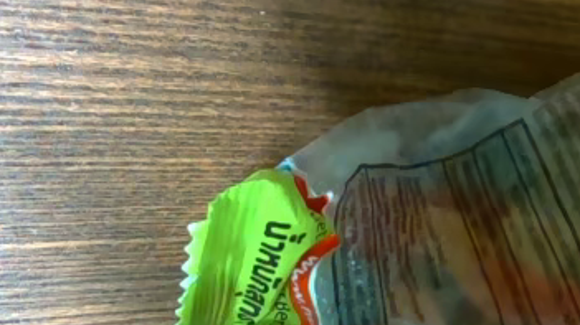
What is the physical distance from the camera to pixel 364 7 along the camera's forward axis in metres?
0.088

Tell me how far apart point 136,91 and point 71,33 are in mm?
12

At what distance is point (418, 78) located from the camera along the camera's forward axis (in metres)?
0.095

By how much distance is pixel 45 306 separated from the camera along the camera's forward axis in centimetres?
9.5

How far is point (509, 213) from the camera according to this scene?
87mm

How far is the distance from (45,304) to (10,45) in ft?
0.143

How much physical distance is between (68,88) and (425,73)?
0.190ft

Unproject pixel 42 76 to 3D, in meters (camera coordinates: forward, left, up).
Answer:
(0.082, 0.035, 0.012)

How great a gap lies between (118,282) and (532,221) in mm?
73

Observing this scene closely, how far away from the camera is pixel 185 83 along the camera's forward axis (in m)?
0.087

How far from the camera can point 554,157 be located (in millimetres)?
87

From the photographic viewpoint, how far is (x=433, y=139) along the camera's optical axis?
9.0cm

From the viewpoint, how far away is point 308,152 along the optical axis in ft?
0.301

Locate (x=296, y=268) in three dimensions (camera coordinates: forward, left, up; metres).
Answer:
(0.088, -0.001, -0.017)

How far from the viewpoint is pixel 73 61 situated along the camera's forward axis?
8.2 centimetres

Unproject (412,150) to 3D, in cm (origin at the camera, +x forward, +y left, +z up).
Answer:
(9.0, -2.1, 0.2)
